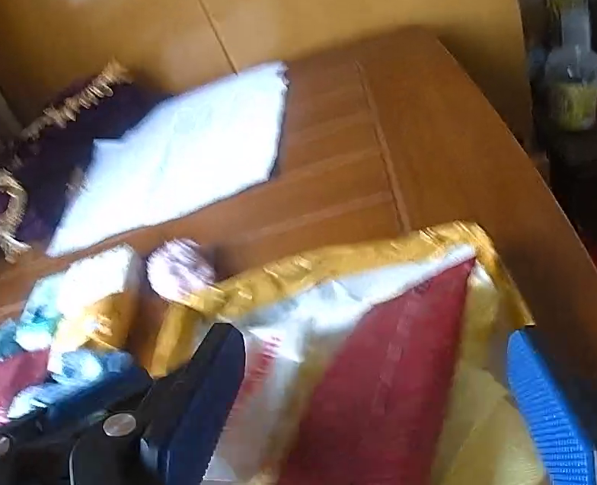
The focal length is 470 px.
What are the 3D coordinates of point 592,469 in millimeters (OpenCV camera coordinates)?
(45, 38, 59)

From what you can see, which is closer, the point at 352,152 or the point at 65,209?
the point at 352,152

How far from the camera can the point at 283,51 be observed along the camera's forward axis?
644 mm

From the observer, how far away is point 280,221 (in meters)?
0.382

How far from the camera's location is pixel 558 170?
2.789 ft

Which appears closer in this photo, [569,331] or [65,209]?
[569,331]

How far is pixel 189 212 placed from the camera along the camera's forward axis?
1.447 feet

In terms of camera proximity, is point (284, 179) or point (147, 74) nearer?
point (284, 179)

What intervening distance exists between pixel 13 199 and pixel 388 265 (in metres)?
0.501

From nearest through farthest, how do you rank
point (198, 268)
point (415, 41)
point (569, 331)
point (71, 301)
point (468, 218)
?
point (569, 331) < point (468, 218) < point (198, 268) < point (71, 301) < point (415, 41)

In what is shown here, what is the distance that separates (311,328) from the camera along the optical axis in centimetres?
24.5

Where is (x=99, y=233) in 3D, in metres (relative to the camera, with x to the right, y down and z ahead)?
(-0.219, -0.007, 0.482)

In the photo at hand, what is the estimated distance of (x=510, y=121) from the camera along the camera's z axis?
73.9 centimetres

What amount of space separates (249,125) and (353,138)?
0.485ft

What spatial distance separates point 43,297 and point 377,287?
1.063 feet

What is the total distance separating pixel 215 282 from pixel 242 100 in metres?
0.304

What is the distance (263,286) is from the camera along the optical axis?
0.278 metres

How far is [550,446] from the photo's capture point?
0.078 meters

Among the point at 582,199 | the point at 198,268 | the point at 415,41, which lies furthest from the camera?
the point at 582,199

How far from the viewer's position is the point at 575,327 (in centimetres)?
22.7

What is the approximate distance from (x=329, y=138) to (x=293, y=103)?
103 millimetres

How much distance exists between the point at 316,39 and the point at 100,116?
33.2 cm

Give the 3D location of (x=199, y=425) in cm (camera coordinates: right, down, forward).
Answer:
(-2.0, 3.6, 8.5)
